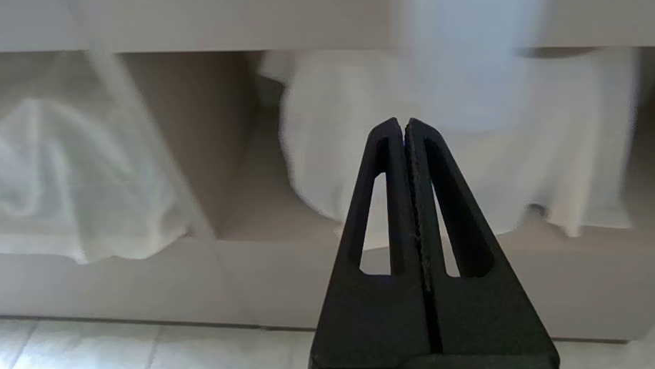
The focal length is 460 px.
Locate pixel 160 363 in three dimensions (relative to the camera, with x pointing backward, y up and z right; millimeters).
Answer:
(-1139, -413, -384)

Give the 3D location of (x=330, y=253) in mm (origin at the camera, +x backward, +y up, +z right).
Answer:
(-829, -118, 8)

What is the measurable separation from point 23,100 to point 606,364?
49.56 inches

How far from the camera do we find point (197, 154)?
748 mm

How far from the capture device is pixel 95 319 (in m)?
1.210

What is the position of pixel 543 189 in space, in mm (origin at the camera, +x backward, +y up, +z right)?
(-756, -8, 364)

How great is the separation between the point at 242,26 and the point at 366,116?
262 millimetres

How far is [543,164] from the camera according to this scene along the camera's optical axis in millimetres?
716

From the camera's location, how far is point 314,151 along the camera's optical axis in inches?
29.05

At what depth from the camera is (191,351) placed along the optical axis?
1144mm

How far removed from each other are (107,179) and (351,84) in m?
0.468

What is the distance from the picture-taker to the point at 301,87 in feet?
2.177

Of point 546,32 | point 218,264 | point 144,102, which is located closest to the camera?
point 546,32

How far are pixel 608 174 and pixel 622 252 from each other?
13.7 centimetres

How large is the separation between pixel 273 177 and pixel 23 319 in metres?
0.812

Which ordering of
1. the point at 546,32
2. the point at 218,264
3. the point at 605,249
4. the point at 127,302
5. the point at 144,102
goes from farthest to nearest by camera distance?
the point at 127,302 → the point at 218,264 → the point at 605,249 → the point at 144,102 → the point at 546,32

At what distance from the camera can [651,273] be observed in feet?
2.572

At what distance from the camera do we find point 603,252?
2.465 ft

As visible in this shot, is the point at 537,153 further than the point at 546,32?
Yes

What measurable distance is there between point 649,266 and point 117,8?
2.892 ft

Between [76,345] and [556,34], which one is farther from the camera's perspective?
[76,345]

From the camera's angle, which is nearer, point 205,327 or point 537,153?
point 537,153

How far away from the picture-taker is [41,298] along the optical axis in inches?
44.24
